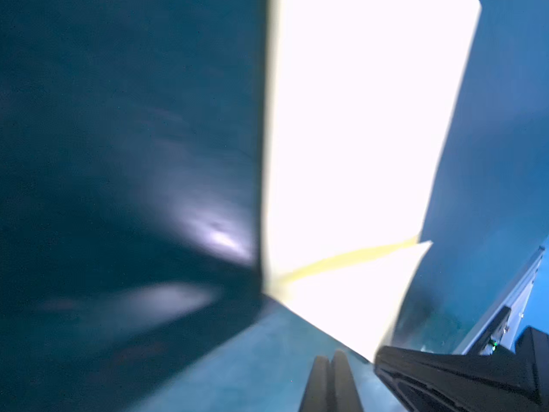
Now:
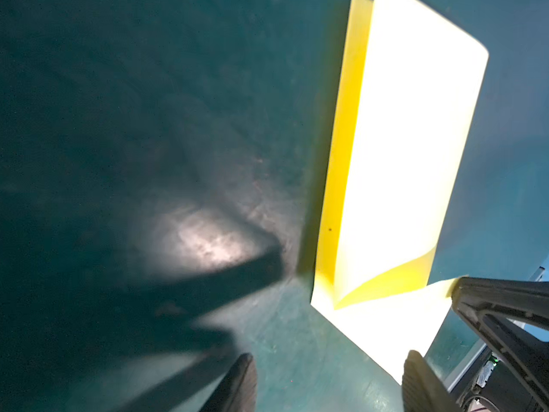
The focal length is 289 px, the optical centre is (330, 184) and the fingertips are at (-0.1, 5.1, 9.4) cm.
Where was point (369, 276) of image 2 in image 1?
[331, 254]
